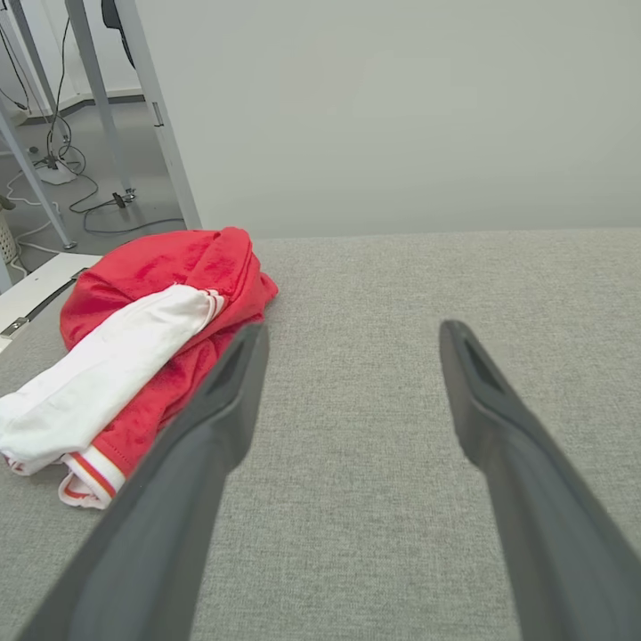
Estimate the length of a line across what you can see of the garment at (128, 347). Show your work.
Physical span ≈ 19.8 cm
Endpoints: (24, 474), (228, 228)
Apparent span = √((228 - 24)² + (474 - 228)²) = 320 px
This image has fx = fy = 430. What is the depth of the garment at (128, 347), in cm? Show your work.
Depth = focal length · physical span / apparent span = 430 · 19.8 / 320 = 26.6 cm
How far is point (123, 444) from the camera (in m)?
0.229
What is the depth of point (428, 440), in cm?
24.8
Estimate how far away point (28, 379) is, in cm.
33.2
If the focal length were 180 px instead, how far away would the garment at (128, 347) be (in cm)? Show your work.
Depth = focal length · physical span / apparent span = 180 · 19.8 / 320 = 11.1 cm
